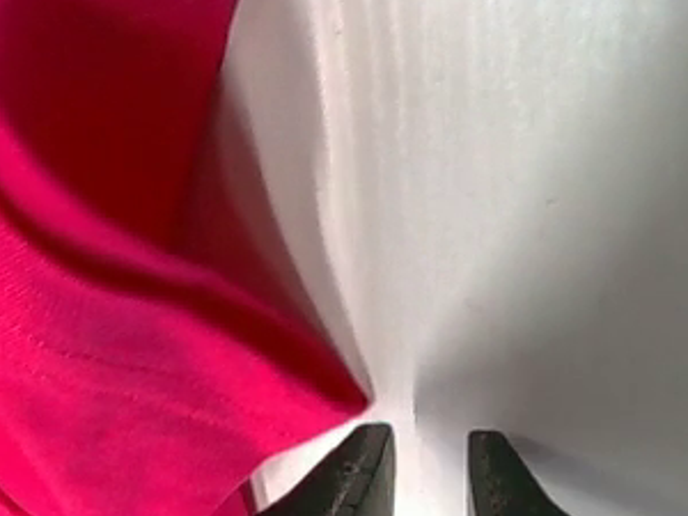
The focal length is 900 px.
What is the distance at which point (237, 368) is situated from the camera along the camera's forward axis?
5.74 inches

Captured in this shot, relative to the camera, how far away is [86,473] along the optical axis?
15.9cm

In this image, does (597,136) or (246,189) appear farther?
(246,189)

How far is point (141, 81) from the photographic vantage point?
0.436 feet

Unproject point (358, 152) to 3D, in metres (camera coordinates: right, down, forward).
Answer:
(0.003, -0.016, 0.140)

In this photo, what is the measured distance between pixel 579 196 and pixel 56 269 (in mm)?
69

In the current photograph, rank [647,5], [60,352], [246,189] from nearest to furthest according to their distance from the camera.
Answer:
[647,5]
[60,352]
[246,189]

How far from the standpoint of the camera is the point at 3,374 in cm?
13.9

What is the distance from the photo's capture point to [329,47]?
0.135m

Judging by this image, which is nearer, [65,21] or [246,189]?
[65,21]

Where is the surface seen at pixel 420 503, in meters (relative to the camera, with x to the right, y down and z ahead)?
(0.014, 0.046, 0.166)

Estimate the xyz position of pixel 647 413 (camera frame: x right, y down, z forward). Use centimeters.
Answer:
(4.5, 2.3, 12.8)

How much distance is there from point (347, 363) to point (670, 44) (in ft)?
0.266

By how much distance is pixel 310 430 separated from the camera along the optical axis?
0.526 ft

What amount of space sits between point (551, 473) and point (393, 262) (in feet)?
0.143

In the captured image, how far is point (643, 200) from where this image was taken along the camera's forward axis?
0.115m

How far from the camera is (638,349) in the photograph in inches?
4.89

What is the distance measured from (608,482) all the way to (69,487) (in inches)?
3.66

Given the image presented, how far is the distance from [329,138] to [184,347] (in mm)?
39

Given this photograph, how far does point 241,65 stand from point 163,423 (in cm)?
6.0

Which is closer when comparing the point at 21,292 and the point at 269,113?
the point at 21,292

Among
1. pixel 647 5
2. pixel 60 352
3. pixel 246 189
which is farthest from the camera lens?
pixel 246 189

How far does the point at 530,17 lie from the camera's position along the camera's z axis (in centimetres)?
11.4
